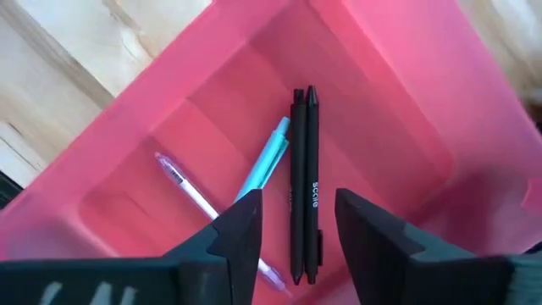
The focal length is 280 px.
**Question:** What's the camera's distance to the red-pink bin at pixel (385, 107)?
**Answer:** 18.6 cm.

**Question:** In this image, is the spot at pixel (56, 20) over 30 cm away from the camera?
**Answer:** No.

**Question:** Estimate the extra distance from the camera to the spot at pixel (280, 291) compared with the spot at pixel (489, 219).
**Answer:** About 3.8 cm further away.

